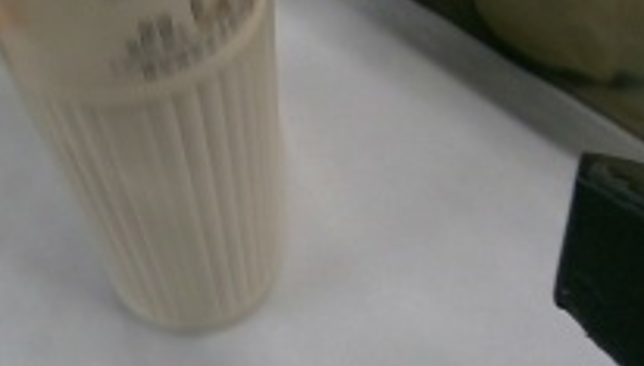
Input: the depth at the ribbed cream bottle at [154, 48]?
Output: Somewhere near 0.121 meters.
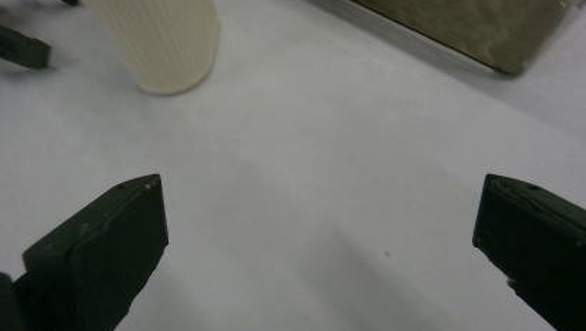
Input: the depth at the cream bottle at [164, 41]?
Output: Somewhere near 0.180 meters.
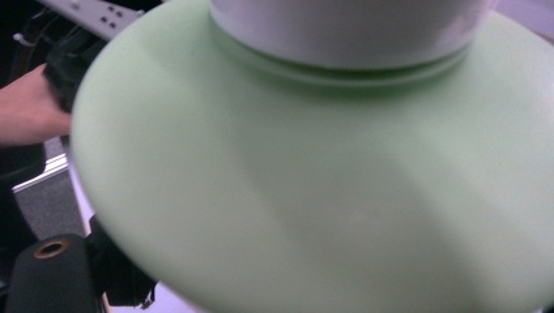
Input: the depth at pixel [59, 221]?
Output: Somewhere near 1.117 meters.
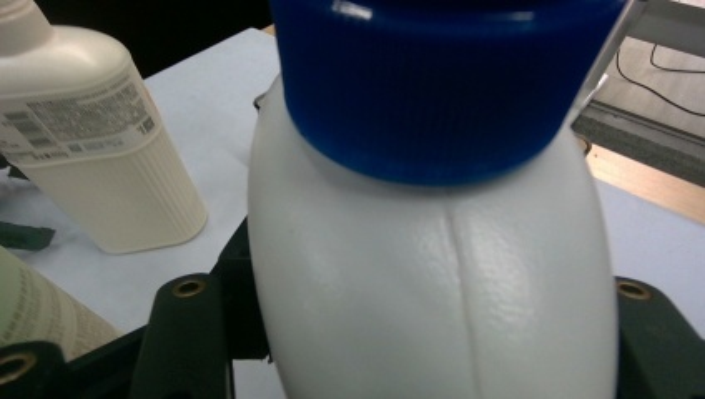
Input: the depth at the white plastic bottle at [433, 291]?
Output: Somewhere near 0.061 meters.
